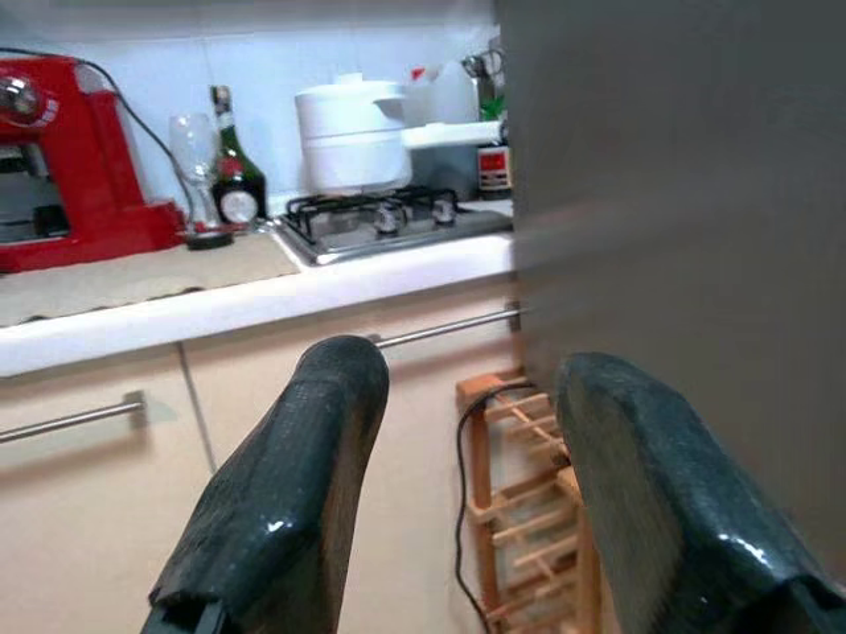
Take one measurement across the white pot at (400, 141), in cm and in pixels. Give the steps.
Physical span: about 15.9 cm
Edges: (393, 82), (406, 183)
Span in pixels = sqrt((406 - 393)^2 + (183 - 82)^2) = 102 px
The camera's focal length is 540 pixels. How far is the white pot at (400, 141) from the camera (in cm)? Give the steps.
Depth = focal length * physical span / span in pixels = 540 * 15.9 / 102 = 84.2 cm
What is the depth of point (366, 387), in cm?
8.5
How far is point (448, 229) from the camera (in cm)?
65.7
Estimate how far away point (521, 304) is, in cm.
61.7
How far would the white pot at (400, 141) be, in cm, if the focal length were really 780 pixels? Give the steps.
Depth = focal length * physical span / span in pixels = 780 * 15.9 / 102 = 121.6 cm
